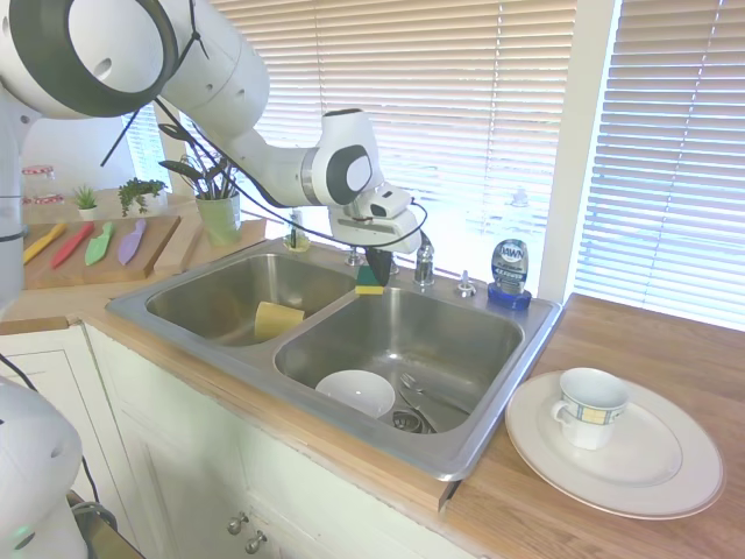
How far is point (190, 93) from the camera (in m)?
0.468
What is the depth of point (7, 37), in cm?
31.8
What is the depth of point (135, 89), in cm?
34.6
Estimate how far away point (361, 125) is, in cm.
72.5
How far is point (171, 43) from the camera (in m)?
0.371
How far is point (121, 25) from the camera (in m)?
0.321
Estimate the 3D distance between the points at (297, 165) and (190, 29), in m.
0.278
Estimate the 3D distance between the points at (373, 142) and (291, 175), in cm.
15.0
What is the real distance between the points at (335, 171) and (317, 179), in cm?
3.1
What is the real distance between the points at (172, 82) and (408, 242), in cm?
44.3
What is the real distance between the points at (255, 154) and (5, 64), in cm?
35.9
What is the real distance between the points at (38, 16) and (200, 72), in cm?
16.5
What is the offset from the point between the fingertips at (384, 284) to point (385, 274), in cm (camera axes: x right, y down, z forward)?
0.2, -2.1, -2.6
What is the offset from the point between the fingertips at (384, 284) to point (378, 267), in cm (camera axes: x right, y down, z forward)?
-1.2, -3.4, -3.7
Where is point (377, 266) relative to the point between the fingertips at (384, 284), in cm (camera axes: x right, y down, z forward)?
-1.5, -3.7, -3.7
